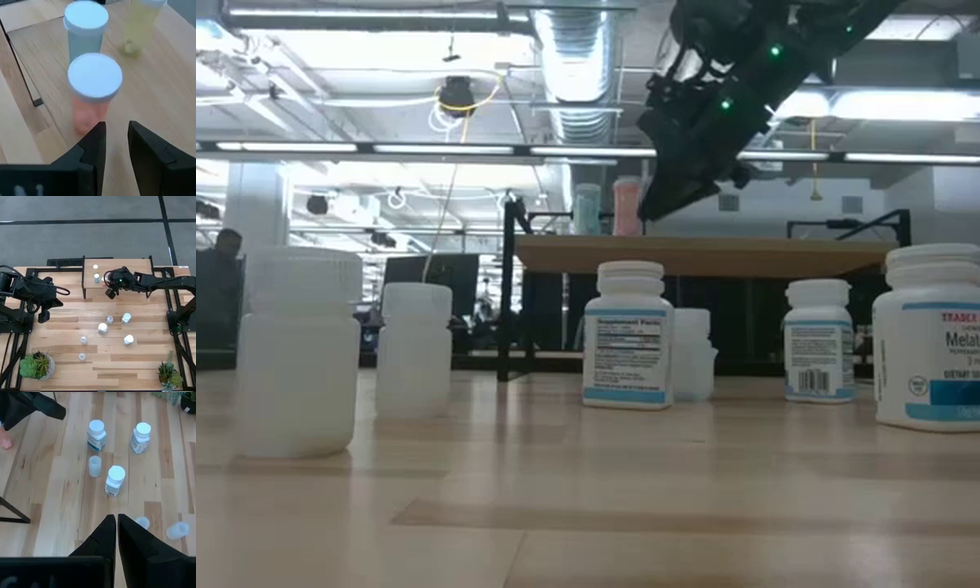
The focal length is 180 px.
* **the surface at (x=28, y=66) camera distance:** 15.9 centimeters
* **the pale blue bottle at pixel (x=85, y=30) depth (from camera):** 10.4 centimeters
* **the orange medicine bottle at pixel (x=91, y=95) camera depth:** 8.1 centimeters
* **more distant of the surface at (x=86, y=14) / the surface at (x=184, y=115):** the surface at (x=184, y=115)
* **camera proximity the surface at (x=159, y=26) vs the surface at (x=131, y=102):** the surface at (x=131, y=102)
